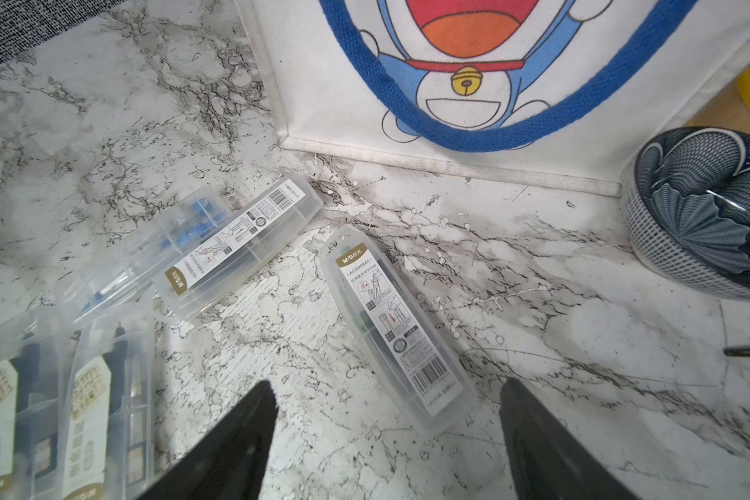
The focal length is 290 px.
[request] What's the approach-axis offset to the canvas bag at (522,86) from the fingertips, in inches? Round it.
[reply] 6 inches
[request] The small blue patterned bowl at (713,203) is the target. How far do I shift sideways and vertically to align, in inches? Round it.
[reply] 9 inches right; 1 inch up
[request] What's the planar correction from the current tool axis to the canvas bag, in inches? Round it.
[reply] 3 inches right; 3 inches up
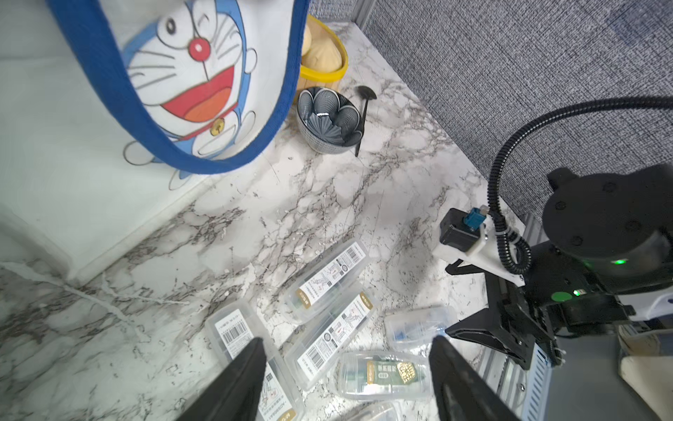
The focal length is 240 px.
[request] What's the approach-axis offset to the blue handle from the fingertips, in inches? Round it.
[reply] 2 inches
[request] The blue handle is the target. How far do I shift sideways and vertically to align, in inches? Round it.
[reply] 4 inches left; 4 inches up
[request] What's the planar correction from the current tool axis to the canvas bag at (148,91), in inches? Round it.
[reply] 5 inches left; 3 inches up
